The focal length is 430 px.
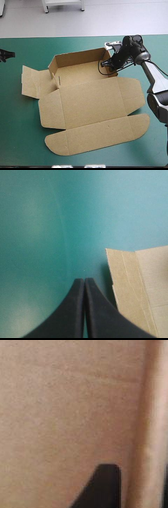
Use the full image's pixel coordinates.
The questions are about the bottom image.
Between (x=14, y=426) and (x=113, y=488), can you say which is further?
(x=14, y=426)

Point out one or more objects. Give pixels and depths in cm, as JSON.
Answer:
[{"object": "box", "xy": [5, 350], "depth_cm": 18.0}]

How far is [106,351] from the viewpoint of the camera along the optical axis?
0.168 m

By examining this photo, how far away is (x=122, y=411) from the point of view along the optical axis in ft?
0.561

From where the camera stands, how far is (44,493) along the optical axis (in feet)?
0.618

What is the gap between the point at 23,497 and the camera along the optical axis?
191 millimetres

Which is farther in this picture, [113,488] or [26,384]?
[26,384]

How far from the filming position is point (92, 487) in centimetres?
10.5

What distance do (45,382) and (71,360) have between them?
0.014m

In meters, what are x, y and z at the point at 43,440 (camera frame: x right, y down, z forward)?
(-0.017, 0.007, 0.184)

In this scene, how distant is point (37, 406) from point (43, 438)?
1.3 centimetres

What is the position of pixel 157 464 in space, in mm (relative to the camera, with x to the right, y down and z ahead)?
(15, 9, 91)

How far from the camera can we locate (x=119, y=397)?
0.171 m

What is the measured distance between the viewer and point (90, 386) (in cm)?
17.3

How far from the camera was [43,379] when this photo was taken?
0.178 metres
